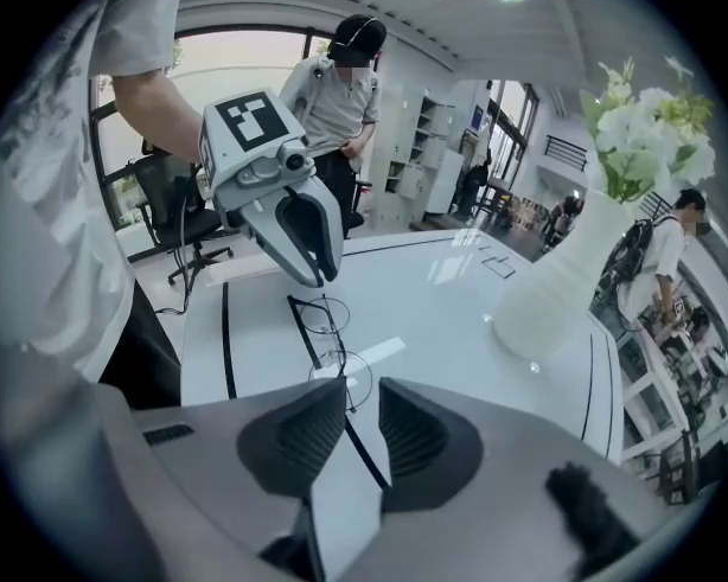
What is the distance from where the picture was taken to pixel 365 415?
139mm

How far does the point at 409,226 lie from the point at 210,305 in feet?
9.524

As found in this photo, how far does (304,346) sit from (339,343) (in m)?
0.038

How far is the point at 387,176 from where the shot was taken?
1989 mm

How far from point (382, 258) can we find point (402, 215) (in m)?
2.531

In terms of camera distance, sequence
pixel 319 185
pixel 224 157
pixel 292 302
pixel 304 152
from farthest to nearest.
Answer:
pixel 292 302
pixel 319 185
pixel 304 152
pixel 224 157

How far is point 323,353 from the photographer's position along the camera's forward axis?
0.579ft

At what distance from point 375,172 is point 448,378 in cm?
247.9

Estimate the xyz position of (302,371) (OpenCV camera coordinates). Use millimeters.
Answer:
(-59, 78, 159)

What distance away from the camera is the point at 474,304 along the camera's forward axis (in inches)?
10.76

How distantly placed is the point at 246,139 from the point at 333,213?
115 millimetres

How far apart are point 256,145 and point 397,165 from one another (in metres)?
2.497

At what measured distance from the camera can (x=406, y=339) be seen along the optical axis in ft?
0.679

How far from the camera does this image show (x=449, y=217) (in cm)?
280.6

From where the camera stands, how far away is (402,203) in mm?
2402

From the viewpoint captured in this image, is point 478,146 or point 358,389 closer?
point 358,389

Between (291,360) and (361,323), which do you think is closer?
(291,360)

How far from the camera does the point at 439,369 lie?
0.597 ft

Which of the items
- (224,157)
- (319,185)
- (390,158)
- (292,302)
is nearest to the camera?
(224,157)

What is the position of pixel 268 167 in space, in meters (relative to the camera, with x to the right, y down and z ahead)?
(-0.091, -0.117, 0.138)

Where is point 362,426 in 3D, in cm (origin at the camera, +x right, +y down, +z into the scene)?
(-0.2, 11.6, 13.2)

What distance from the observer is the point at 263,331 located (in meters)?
0.179
